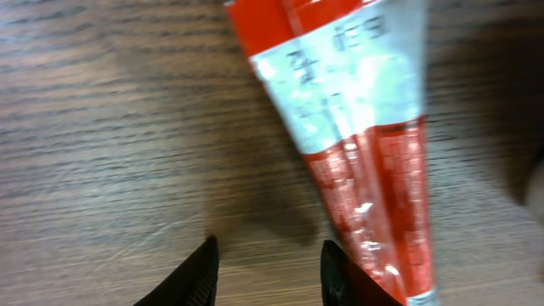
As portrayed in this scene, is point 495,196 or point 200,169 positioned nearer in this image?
point 200,169

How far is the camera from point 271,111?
0.068m

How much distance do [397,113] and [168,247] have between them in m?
0.082

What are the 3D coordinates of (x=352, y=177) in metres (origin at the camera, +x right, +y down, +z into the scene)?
(0.024, 0.007, 0.079)

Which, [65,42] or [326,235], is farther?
[326,235]

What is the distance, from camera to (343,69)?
0.202ft

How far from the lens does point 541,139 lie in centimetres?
8.3

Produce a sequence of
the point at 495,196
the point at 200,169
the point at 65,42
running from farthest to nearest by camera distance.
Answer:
1. the point at 495,196
2. the point at 200,169
3. the point at 65,42

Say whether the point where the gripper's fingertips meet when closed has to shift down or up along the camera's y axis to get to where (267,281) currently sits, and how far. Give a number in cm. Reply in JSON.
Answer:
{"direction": "down", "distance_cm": 1.8}

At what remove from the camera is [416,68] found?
64mm

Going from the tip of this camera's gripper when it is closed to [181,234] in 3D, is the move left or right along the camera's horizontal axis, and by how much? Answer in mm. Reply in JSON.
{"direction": "left", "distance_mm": 29}

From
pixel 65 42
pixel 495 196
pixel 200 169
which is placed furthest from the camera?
pixel 495 196

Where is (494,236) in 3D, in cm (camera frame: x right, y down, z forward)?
(9.2, 3.4, 11.1)

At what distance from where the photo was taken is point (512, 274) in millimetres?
132

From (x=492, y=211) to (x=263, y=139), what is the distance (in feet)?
0.303

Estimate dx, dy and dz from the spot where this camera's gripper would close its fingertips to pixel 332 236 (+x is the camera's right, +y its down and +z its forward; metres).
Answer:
(0.023, -0.004, 0.004)

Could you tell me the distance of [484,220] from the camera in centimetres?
10.4

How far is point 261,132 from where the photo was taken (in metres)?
0.071

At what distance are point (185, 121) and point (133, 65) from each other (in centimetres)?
1.7

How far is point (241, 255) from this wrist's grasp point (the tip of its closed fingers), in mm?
11

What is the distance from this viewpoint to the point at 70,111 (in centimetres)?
6.3

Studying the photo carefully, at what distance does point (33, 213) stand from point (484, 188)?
14.2cm

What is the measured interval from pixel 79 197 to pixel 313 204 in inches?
2.71

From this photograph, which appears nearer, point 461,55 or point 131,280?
point 461,55

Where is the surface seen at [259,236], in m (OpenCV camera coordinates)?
(-0.003, 0.029, 0.095)

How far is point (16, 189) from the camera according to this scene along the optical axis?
0.073 metres

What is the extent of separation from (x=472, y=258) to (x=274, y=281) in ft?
0.285
